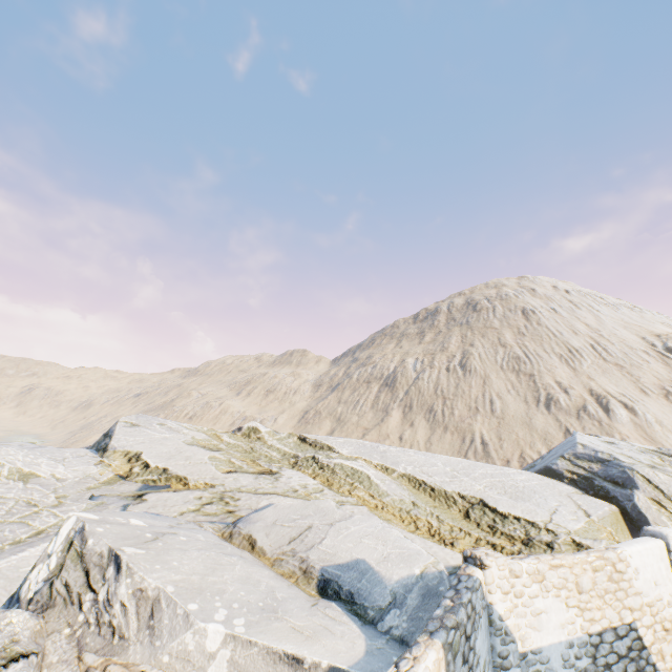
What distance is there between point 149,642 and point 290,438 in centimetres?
1147

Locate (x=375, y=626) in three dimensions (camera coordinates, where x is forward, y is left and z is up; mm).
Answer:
(5719, -670, -4941)

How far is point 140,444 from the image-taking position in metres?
12.8

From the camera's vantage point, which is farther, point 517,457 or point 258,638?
point 517,457

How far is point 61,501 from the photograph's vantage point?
355 inches

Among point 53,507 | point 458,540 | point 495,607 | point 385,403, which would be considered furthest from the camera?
point 385,403

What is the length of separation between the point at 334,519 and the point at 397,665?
13.0 feet

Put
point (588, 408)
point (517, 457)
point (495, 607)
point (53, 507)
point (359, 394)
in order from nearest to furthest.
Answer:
point (495, 607)
point (53, 507)
point (517, 457)
point (588, 408)
point (359, 394)

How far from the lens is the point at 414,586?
6480 mm

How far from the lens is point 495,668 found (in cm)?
645

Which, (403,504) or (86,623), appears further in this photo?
(403,504)

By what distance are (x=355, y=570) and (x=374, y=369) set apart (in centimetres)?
6634

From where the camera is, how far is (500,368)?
5606cm

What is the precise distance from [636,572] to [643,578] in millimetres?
237

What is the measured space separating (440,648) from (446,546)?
7379 mm

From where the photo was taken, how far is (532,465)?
22.8m

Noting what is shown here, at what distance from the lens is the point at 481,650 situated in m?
6.00

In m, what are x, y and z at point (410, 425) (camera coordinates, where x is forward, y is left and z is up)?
(50.31, -11.08, -13.44)

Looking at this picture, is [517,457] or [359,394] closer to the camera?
[517,457]

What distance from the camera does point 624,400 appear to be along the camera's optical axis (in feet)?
138

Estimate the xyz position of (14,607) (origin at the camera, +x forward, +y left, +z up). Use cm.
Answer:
(480, 459, -387)

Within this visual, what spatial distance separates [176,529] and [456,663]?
16.5 feet

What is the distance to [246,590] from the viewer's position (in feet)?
17.3
